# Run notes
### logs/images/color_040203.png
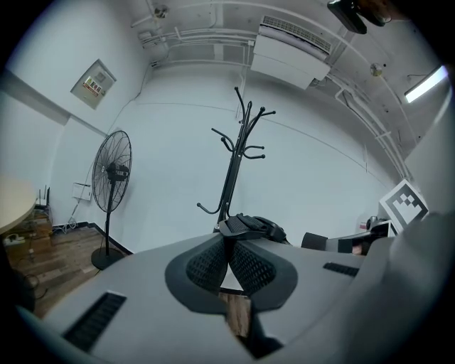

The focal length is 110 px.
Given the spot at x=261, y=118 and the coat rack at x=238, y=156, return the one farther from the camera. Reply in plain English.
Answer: Looks like the spot at x=261, y=118.
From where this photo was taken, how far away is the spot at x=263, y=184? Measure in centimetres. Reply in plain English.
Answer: 115.6 cm, roughly.
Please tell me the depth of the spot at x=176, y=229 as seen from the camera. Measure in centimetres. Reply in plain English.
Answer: It's about 108.2 cm away.
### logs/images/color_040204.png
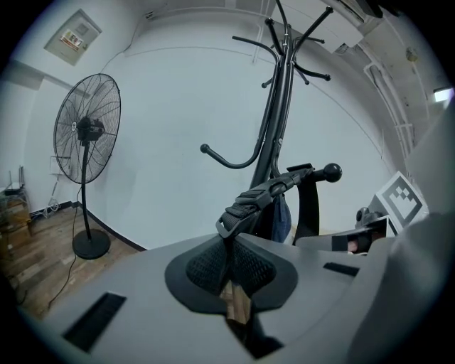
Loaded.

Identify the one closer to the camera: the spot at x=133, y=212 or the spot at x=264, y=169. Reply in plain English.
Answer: The nearer one is the spot at x=264, y=169.
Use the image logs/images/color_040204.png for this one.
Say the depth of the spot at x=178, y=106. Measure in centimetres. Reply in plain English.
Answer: Looks like 71.9 cm.
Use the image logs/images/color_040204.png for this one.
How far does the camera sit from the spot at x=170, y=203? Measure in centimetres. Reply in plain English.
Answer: The spot at x=170, y=203 sits about 80.9 cm away.
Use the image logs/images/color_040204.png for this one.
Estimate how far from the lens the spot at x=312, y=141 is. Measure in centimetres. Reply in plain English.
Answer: It's roughly 79.6 cm from the lens.
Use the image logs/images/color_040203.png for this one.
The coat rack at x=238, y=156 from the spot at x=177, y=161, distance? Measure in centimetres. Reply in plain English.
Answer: Approximately 88.8 cm.
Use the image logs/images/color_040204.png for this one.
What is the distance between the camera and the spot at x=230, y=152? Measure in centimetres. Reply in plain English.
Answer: 77.8 cm, roughly.
